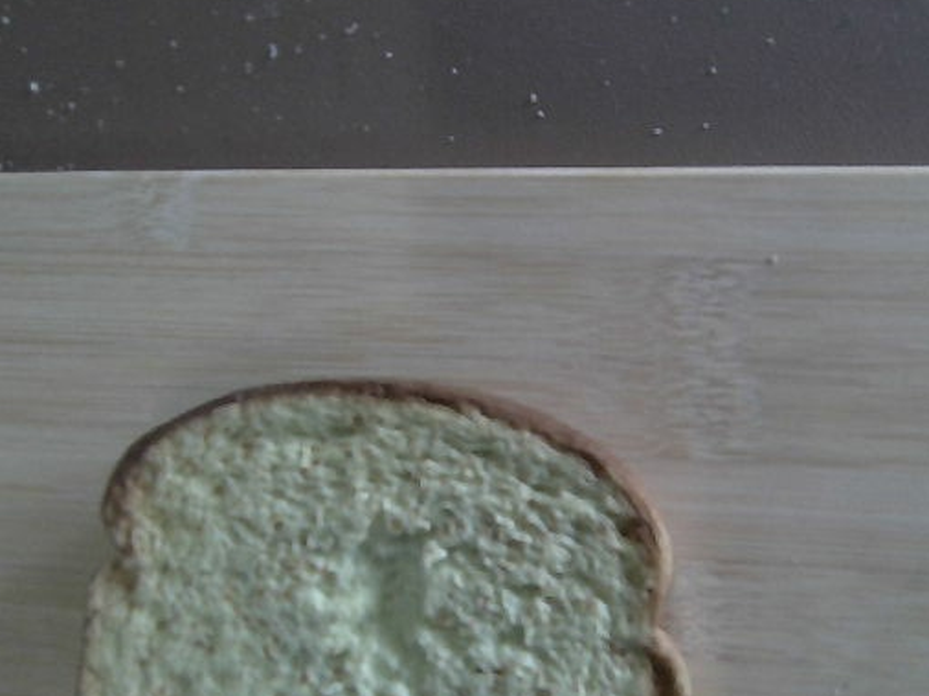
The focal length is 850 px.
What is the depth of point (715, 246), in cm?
15.9
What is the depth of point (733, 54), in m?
0.175
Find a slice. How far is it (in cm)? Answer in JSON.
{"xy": [375, 610], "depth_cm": 15.0}
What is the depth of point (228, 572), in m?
0.152
